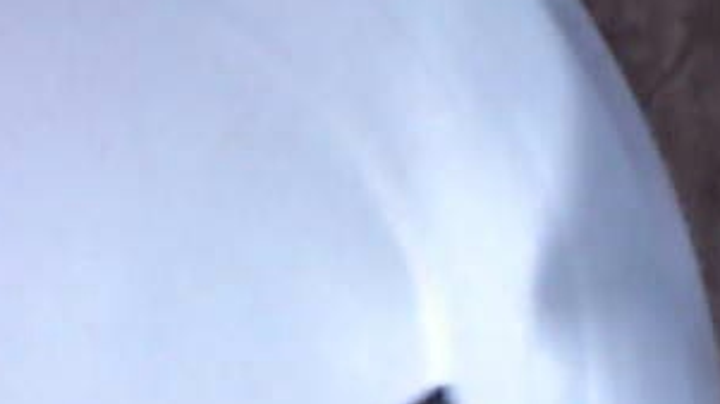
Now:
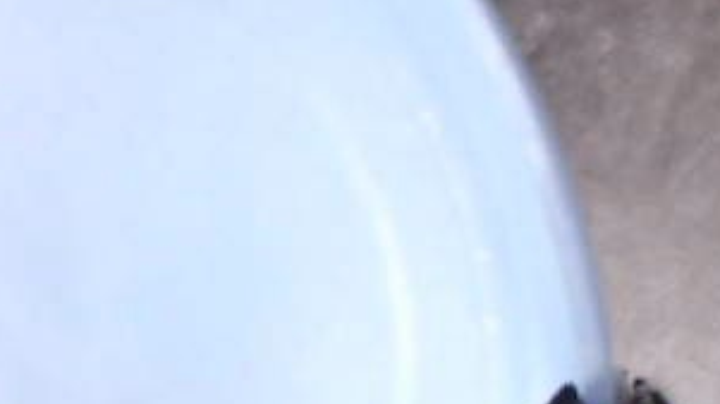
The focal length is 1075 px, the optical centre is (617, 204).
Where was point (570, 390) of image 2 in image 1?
on the gripper
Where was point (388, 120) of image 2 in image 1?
out of view
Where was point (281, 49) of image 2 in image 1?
out of view
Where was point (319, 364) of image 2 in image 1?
out of view
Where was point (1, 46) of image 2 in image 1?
out of view
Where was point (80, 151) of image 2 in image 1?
out of view
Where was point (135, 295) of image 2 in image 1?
out of view
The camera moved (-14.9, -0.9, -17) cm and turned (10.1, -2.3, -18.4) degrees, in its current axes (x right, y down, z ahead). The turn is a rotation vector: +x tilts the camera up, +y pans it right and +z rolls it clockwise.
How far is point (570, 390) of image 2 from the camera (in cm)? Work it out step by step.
Match in image 1: it moves with the camera, so can't triangulate
Estimated depth ~ 12.7 cm
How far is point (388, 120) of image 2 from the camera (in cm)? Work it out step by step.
Match in image 1: out of view, so can't triangulate
Estimated depth ~ 16.2 cm
